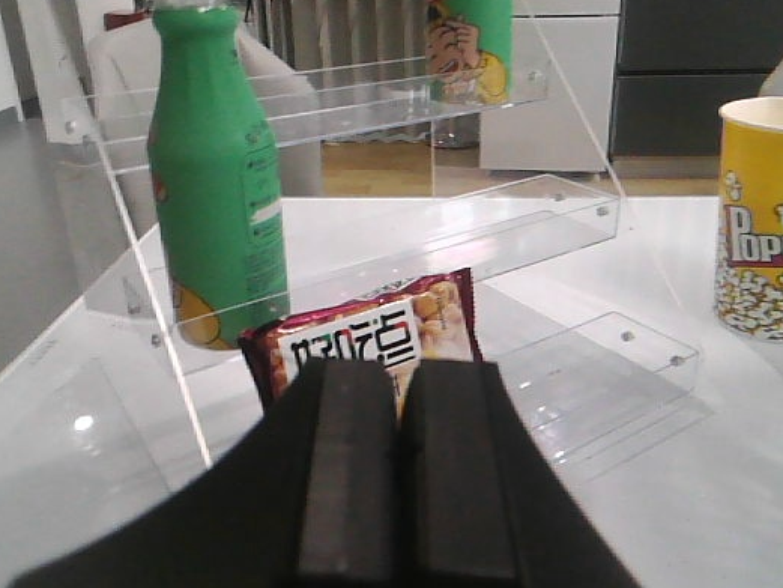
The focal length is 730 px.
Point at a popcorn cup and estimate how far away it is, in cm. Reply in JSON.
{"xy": [777, 139], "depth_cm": 53.1}
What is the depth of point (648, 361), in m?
0.573
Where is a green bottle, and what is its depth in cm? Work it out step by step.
Position in the image: (212, 151)
Edge pixels: (150, 157), (273, 138)
Size in the image = sqrt((273 - 150)^2 + (157 - 138)^2) = 124 px
Physical size: about 6.2 cm
Depth = focal length * physical size / size in the image = 730 * 6.2 / 124 = 36.5 cm
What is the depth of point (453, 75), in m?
0.532
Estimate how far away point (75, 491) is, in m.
0.452
